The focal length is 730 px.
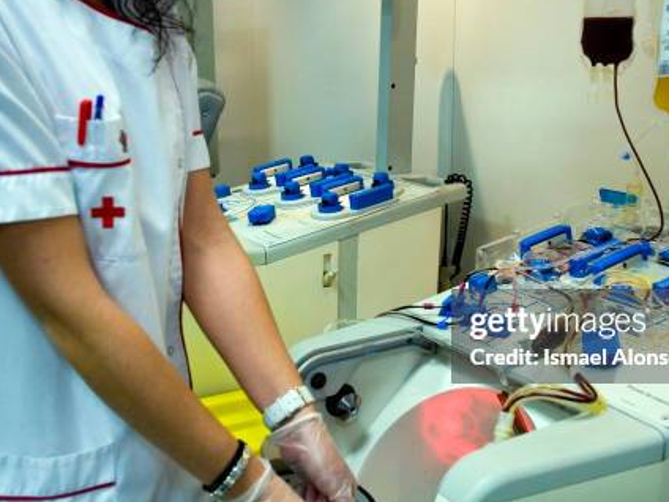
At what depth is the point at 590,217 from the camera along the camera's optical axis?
1.59m

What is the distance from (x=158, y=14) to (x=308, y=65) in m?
2.10

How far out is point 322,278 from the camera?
1.77 meters

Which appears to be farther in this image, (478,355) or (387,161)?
(387,161)

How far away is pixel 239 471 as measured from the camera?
31.4 inches

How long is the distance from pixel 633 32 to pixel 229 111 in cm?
216

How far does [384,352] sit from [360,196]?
0.70 meters

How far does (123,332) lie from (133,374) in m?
0.04

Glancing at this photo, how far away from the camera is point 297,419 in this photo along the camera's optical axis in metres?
0.94

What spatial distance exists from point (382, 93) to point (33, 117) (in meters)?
1.47

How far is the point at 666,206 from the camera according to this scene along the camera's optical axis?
5.69 ft

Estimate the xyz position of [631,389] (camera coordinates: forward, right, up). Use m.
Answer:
(0.95, 0.39, -0.18)

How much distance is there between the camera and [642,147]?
1759mm

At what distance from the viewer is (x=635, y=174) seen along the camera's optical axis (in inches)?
70.5

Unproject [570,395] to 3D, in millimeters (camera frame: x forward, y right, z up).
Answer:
(918, 298, -182)

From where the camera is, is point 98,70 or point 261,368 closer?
point 98,70

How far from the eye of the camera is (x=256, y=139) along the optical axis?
334cm

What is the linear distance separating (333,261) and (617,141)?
0.77 metres

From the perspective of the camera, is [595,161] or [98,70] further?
[595,161]

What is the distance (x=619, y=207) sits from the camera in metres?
1.59

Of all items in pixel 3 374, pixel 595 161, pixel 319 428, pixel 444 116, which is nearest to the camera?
pixel 3 374

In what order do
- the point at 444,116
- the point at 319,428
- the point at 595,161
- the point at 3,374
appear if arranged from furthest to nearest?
the point at 444,116, the point at 595,161, the point at 319,428, the point at 3,374

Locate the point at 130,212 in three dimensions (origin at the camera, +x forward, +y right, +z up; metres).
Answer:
(0.75, -0.21, 0.04)
